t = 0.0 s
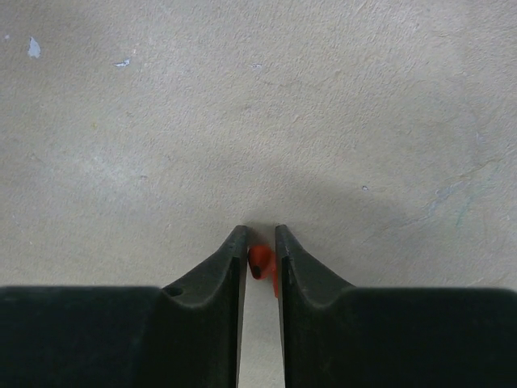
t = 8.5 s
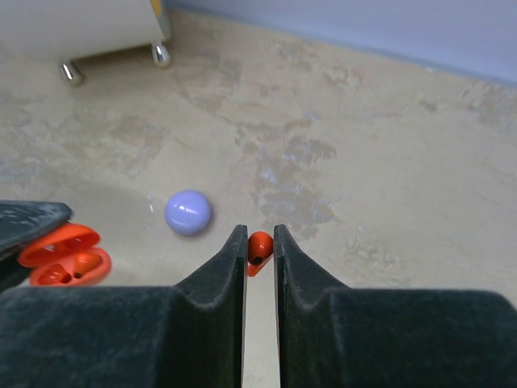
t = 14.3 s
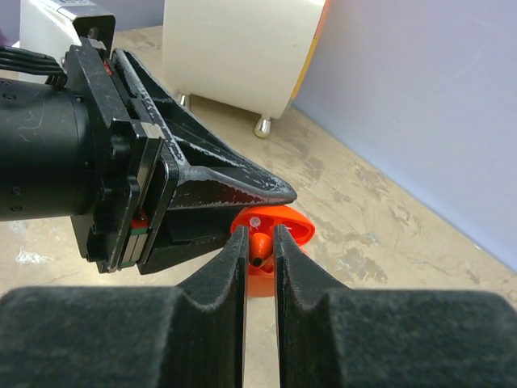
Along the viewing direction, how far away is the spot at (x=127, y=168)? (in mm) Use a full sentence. The distance between the lens and the spot at (x=127, y=168) is 112 millimeters.
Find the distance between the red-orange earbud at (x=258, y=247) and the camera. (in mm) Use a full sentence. The camera is separated from the red-orange earbud at (x=258, y=247) by 153 millimeters.
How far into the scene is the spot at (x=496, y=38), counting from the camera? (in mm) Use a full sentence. From the viewpoint of this photo, the spot at (x=496, y=38) is 388 millimeters away.
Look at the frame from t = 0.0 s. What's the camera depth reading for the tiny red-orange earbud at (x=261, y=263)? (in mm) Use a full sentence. The distance from the camera to the tiny red-orange earbud at (x=261, y=263) is 151 millimeters.
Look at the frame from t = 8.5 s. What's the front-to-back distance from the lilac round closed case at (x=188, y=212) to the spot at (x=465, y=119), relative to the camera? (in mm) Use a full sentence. The extra depth of the spot at (x=465, y=119) over the lilac round closed case at (x=188, y=212) is 75 millimeters.
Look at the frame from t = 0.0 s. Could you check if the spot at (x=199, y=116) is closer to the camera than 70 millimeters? Nope
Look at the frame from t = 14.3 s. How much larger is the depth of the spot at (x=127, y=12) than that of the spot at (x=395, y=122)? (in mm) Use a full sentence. From the viewpoint, the spot at (x=127, y=12) is farther than the spot at (x=395, y=122) by approximately 79 millimeters.
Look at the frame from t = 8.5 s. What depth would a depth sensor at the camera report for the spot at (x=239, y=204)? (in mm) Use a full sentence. Measured from the camera, the spot at (x=239, y=204) is 361 millimeters away.
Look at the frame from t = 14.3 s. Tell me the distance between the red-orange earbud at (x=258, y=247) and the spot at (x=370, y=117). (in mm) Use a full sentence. Taking depth into account, the red-orange earbud at (x=258, y=247) and the spot at (x=370, y=117) are 449 millimeters apart.
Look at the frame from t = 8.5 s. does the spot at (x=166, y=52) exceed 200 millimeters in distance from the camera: Yep
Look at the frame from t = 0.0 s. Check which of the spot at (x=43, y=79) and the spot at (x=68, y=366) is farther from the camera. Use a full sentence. Looking at the spot at (x=43, y=79) and the spot at (x=68, y=366), the one further back is the spot at (x=43, y=79).
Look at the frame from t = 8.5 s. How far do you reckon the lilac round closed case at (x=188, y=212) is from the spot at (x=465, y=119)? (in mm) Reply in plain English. Straight-line distance, the lilac round closed case at (x=188, y=212) to the spot at (x=465, y=119): 370 millimeters.
